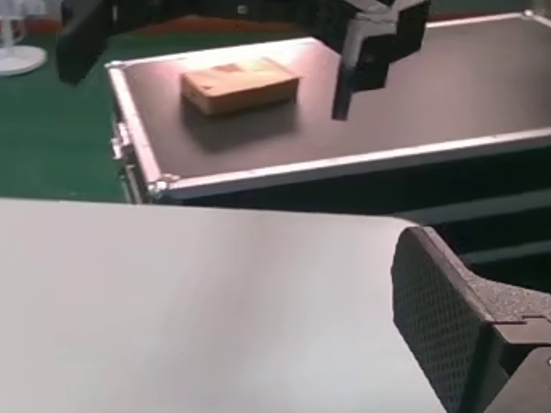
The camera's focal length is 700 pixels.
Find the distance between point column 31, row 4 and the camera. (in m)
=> Its depth is about 3.527 m.
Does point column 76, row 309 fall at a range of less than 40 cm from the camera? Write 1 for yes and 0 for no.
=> 0
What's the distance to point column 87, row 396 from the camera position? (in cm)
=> Approximately 57.9 cm.
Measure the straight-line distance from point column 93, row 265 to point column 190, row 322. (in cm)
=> Looks like 13.2 cm.
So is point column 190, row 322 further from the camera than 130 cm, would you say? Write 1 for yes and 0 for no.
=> 0
